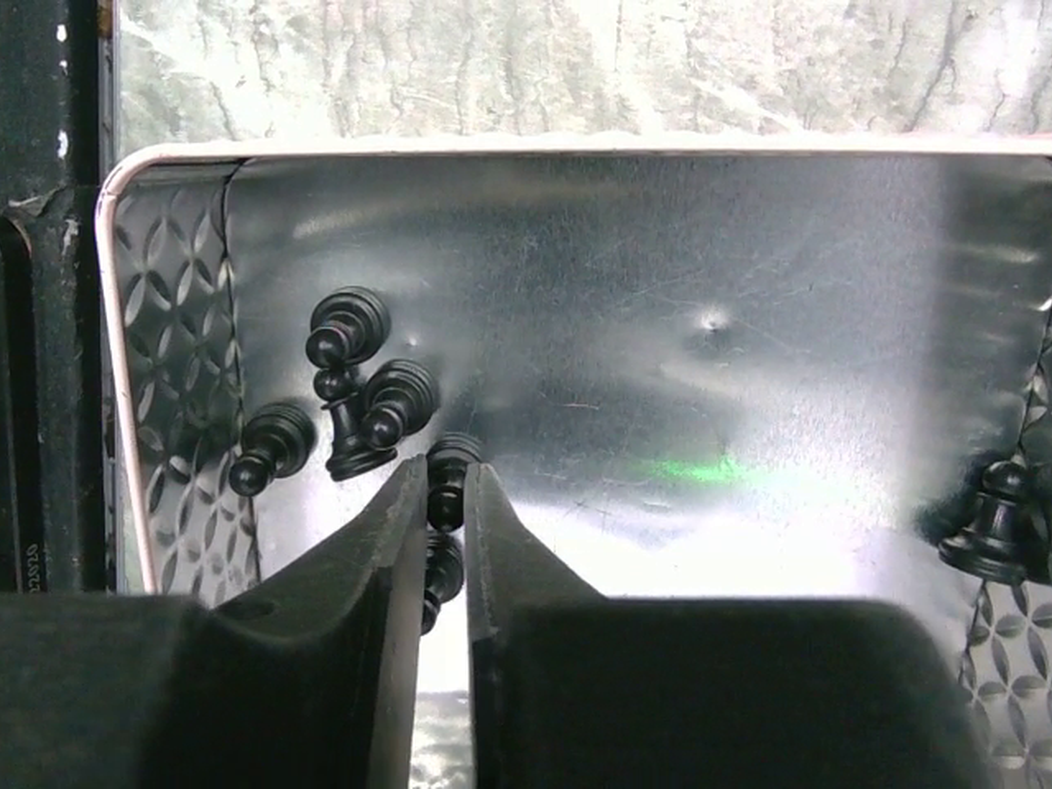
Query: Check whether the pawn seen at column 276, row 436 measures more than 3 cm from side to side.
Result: Nope.
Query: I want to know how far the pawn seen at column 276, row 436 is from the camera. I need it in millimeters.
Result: 159 mm.
